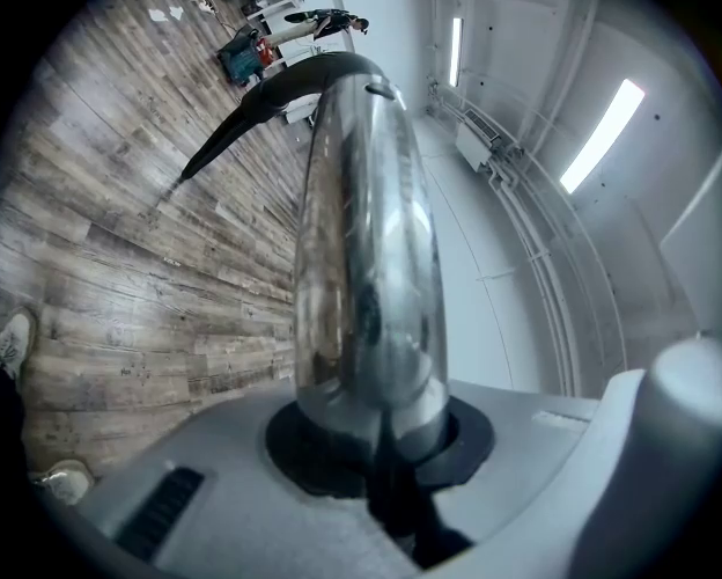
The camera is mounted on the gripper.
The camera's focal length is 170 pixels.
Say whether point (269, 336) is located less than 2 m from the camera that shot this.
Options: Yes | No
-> Yes
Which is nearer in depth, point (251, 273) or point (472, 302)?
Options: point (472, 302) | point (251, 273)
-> point (251, 273)
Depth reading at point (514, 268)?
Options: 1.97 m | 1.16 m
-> 1.97 m
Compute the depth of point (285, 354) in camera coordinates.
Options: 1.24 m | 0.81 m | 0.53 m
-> 1.24 m
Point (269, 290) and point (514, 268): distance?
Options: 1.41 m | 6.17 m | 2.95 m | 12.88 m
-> 2.95 m
